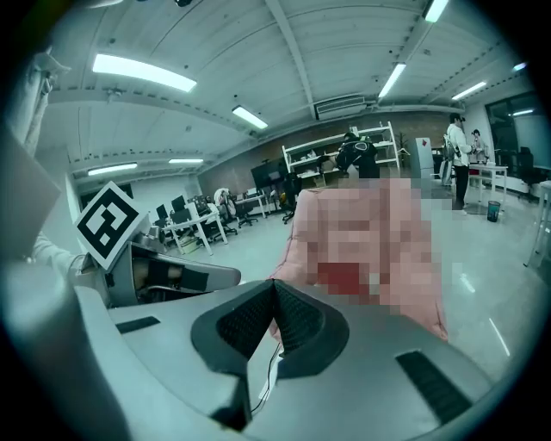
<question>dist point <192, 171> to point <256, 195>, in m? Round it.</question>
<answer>Roughly 3.3 m.</answer>
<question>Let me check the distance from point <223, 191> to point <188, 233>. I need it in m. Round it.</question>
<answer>Roughly 1.4 m.</answer>
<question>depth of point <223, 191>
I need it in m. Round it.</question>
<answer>Roughly 3.2 m.</answer>
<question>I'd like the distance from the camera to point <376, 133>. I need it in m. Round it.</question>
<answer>Roughly 2.6 m.</answer>
